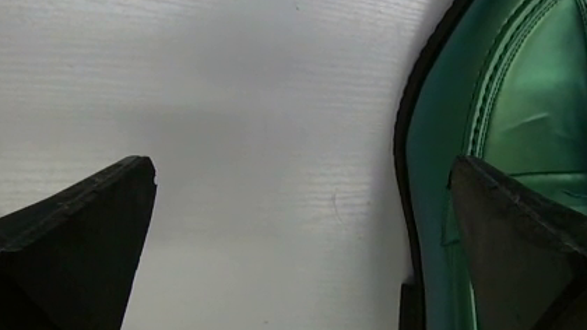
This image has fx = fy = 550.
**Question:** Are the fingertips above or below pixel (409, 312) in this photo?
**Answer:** In the photo, the fingertips are above pixel (409, 312).

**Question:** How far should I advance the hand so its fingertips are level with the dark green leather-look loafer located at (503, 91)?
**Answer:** Looks like 96 mm.

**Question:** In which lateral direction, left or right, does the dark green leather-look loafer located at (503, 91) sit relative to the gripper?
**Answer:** Hmm, right.

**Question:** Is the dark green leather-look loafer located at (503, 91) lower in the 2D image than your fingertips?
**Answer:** No.

